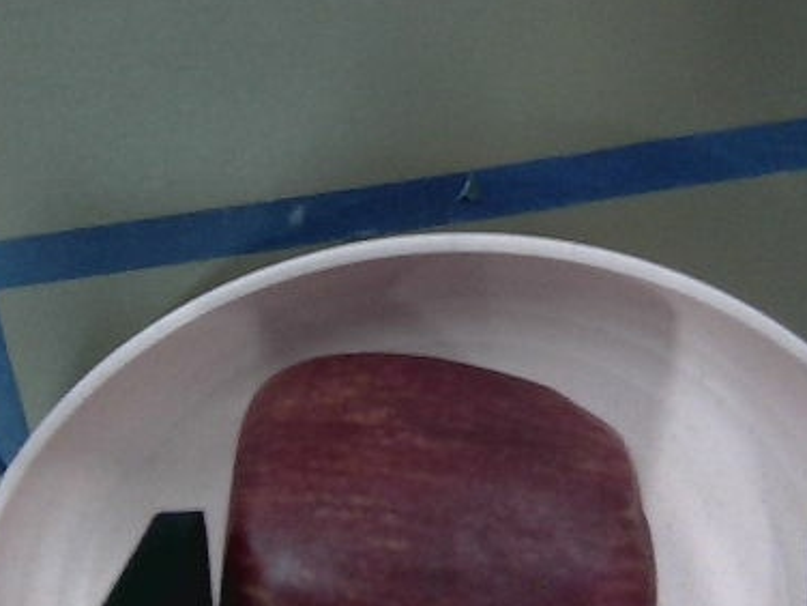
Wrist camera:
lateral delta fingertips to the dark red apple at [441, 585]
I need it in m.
Estimate: 0.01 meters left.

